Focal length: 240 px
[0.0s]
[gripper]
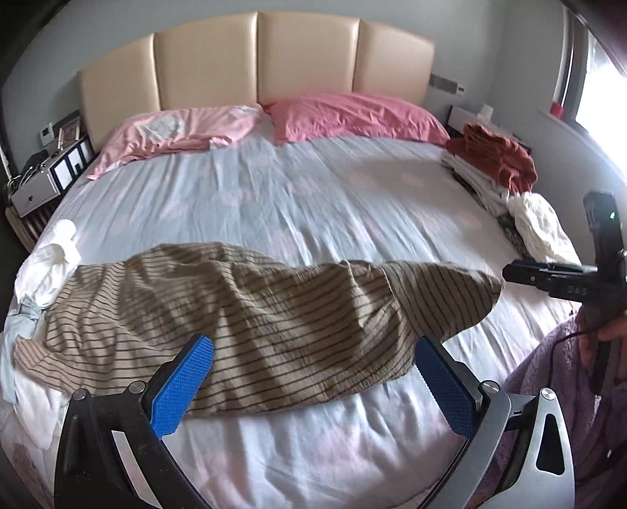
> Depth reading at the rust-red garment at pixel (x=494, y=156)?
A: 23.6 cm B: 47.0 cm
B: 47.0 cm
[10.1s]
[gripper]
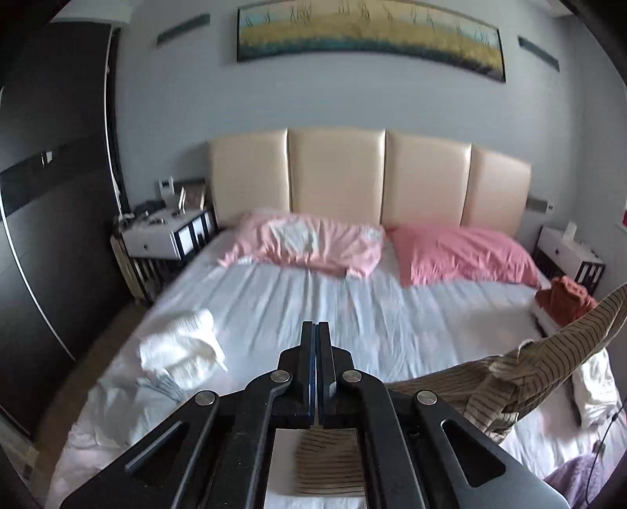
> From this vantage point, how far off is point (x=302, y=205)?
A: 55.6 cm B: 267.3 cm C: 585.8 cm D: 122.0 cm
D: 122.0 cm
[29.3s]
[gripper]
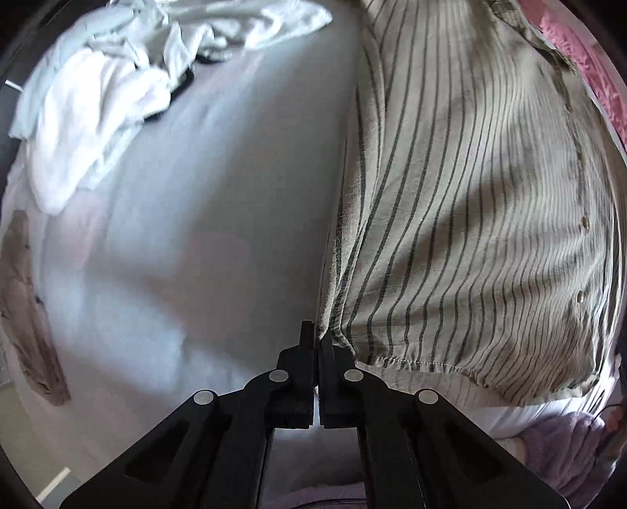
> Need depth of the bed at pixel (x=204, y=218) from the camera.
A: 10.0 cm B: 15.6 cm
B: 15.6 cm
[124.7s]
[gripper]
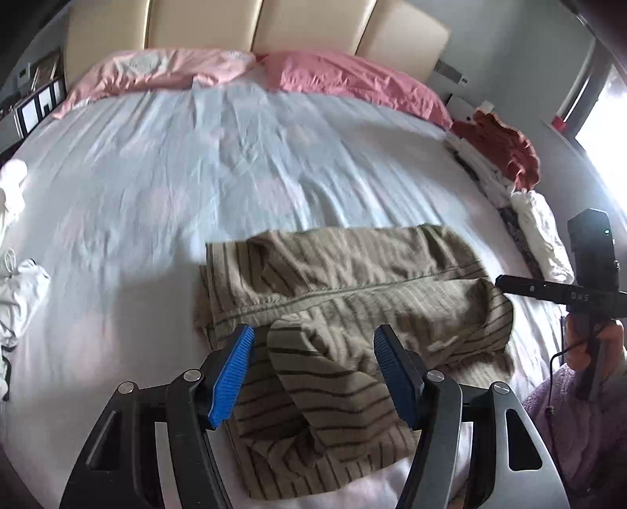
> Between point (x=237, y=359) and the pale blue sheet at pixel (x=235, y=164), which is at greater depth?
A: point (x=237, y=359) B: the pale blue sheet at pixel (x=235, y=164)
B: the pale blue sheet at pixel (x=235, y=164)
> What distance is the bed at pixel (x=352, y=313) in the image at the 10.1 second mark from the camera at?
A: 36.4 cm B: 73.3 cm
B: 73.3 cm
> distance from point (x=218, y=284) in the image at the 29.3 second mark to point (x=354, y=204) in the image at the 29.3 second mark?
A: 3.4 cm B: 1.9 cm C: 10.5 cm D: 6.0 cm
C: 10.5 cm
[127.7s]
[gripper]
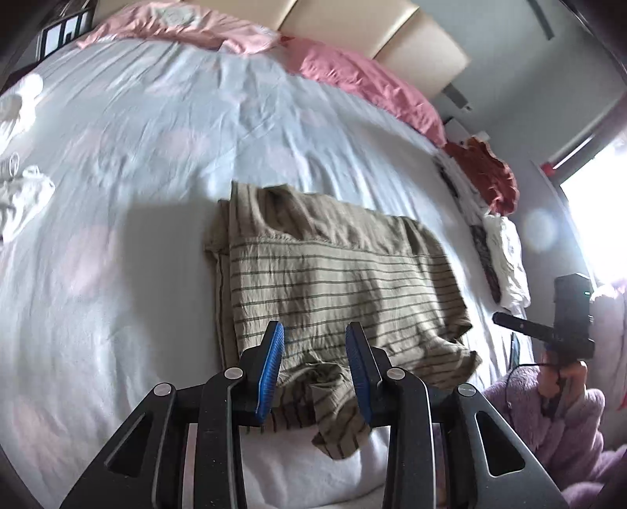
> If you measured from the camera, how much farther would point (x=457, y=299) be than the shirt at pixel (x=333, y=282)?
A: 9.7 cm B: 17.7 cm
A: 9.7 cm
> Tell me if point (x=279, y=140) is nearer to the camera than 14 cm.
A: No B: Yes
A: No
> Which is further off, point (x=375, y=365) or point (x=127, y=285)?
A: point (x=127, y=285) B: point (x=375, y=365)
A: point (x=127, y=285)
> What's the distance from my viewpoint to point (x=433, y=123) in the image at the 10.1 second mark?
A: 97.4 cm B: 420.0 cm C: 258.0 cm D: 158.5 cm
A: 97.4 cm
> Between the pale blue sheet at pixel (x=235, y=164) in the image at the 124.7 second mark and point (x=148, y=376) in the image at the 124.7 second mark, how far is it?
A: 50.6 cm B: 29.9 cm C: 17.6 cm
B: 29.9 cm
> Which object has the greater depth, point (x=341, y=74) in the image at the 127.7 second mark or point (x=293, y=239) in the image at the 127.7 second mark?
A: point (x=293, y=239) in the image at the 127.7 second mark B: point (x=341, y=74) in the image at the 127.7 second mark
B: point (x=341, y=74) in the image at the 127.7 second mark
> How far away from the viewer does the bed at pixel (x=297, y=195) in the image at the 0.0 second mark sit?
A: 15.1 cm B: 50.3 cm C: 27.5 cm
B: 50.3 cm
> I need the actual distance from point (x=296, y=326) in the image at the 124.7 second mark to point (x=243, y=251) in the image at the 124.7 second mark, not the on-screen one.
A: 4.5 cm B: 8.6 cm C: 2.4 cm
B: 8.6 cm
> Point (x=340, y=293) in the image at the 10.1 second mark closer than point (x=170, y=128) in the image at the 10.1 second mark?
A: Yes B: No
A: Yes
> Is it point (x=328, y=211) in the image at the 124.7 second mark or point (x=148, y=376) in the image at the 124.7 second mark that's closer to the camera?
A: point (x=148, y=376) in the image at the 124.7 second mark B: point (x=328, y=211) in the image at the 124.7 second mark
A: point (x=148, y=376) in the image at the 124.7 second mark
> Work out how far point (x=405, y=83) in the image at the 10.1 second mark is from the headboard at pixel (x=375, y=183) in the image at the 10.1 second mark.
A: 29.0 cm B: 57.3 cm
B: 57.3 cm
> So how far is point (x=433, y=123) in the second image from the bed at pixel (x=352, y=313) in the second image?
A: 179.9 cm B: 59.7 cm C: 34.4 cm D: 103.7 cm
D: 103.7 cm
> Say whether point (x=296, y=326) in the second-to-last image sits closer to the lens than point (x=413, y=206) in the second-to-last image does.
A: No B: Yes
B: Yes
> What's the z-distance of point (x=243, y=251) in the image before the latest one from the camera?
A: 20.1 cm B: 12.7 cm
A: 20.1 cm
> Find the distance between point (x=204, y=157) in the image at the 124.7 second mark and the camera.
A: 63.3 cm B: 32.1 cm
B: 32.1 cm
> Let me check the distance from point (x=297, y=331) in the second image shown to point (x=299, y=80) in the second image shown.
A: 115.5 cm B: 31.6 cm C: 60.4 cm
A: 115.5 cm
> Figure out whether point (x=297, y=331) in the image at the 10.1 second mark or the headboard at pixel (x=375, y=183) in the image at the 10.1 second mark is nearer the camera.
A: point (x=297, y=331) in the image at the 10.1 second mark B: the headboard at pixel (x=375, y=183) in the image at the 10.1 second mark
A: point (x=297, y=331) in the image at the 10.1 second mark
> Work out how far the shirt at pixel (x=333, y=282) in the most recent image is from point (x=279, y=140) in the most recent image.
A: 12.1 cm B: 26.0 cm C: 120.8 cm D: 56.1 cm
B: 26.0 cm
